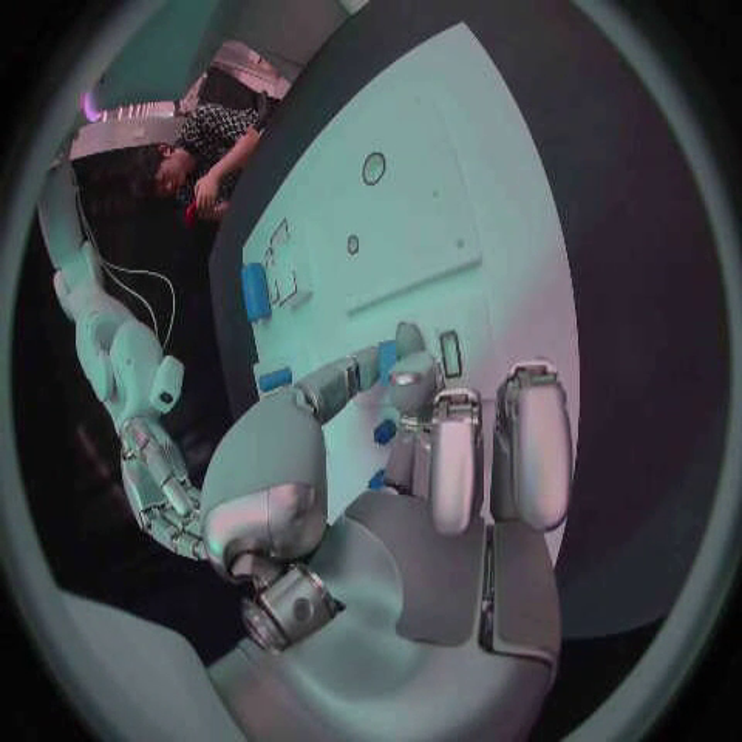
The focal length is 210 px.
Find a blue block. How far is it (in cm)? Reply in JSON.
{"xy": [255, 297], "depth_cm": 24.0}
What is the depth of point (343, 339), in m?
0.18
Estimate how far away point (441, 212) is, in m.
0.11
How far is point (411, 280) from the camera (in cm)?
13.1
